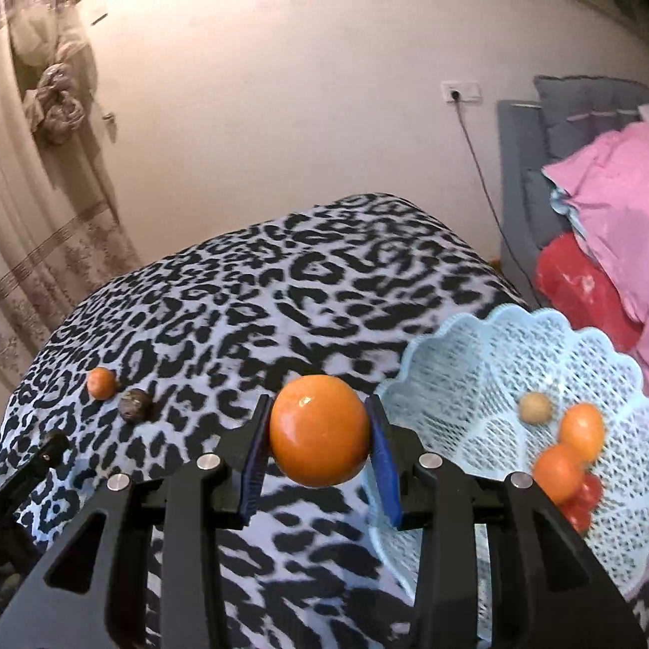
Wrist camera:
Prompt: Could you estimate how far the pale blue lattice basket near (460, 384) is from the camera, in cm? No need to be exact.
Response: 20 cm from the camera.

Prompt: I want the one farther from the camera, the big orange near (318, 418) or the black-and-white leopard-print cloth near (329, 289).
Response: I'd go with the black-and-white leopard-print cloth.

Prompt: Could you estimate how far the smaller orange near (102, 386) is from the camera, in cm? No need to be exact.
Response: The camera is 30 cm from the smaller orange near (102, 386).

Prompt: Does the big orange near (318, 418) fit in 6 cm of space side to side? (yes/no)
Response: yes

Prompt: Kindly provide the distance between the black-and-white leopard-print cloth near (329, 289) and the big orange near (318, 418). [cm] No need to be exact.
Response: 26 cm or so.

